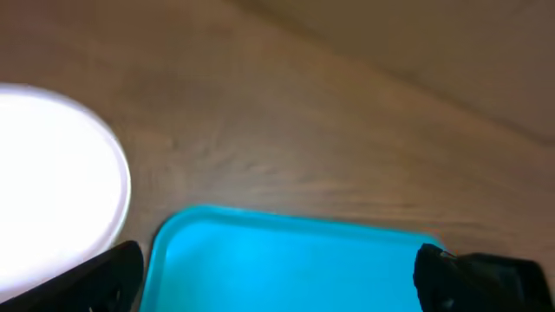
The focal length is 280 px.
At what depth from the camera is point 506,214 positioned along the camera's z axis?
54.0cm

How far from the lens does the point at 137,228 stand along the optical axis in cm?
28.6

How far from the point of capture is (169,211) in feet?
0.998

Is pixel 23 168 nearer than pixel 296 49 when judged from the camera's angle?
Yes

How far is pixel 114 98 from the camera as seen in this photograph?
1.058 ft

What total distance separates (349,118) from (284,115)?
0.117 m

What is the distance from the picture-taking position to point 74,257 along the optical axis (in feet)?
0.817

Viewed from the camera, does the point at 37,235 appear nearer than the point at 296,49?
Yes

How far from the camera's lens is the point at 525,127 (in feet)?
2.159

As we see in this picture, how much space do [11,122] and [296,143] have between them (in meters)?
0.310

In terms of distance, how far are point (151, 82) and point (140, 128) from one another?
64mm

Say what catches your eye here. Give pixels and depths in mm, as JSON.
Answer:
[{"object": "white plate", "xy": [52, 183], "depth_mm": 264}]

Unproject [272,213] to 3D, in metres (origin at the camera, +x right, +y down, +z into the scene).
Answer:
(-0.008, 0.071, 0.352)

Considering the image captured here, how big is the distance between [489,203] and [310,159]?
39.0cm

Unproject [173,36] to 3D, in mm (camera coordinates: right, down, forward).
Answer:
(-145, -163, 381)

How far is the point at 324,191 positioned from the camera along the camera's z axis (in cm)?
39.3

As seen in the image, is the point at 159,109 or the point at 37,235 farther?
the point at 159,109

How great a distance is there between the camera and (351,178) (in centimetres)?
41.9
